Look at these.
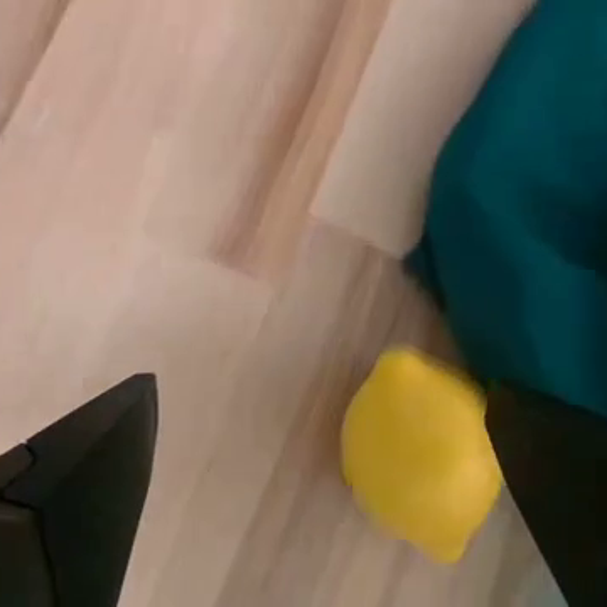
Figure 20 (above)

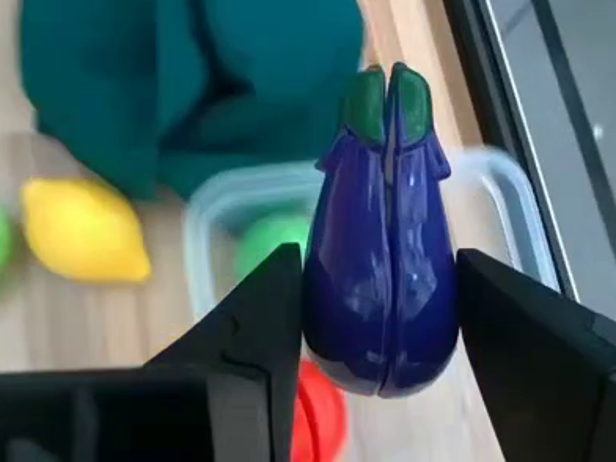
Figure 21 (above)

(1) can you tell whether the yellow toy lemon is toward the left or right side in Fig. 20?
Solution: Right.
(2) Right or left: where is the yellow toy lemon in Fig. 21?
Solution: Left.
